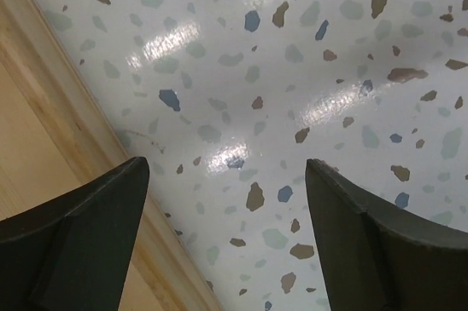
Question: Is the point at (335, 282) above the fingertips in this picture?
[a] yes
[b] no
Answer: b

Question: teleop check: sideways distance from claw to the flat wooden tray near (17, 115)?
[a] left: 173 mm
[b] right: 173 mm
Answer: a

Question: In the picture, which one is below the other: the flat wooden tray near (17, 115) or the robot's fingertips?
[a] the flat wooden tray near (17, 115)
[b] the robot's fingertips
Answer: b

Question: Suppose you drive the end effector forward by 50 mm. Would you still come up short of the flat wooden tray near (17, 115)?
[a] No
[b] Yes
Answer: b

